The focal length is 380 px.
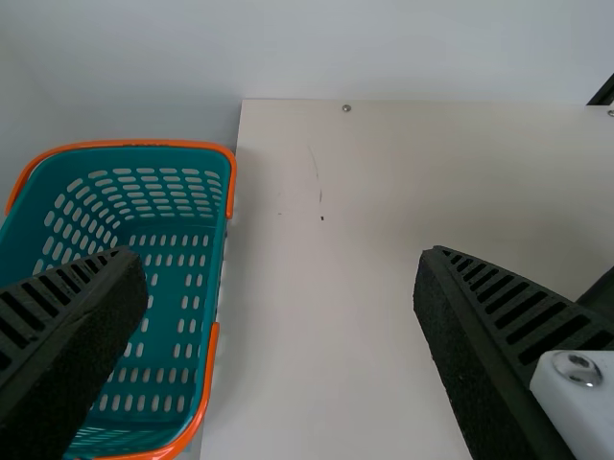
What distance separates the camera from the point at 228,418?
1.283 feet

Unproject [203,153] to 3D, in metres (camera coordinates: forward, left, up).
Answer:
(0.513, 0.142, 0.097)

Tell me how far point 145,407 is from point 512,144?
667mm

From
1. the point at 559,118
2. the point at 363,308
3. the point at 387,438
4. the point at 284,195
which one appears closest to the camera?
the point at 387,438

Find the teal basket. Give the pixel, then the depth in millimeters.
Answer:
(183, 249), 635 millimeters

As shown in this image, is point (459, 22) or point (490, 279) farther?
point (459, 22)

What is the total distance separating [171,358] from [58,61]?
0.474 metres

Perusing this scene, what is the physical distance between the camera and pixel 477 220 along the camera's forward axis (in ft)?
1.671

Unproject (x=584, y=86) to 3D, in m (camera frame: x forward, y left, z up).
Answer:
(0.589, -0.442, 0.219)

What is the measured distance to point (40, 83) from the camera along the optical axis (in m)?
0.586

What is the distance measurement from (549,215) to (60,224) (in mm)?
671

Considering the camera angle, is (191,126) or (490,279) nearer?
(490,279)

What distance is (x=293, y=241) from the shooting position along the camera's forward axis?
49.0cm

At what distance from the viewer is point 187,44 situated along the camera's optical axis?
52.8 centimetres

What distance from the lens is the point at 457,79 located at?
57.7cm

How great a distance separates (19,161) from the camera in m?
0.568

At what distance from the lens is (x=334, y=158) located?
555 millimetres

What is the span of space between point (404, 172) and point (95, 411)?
0.552 meters
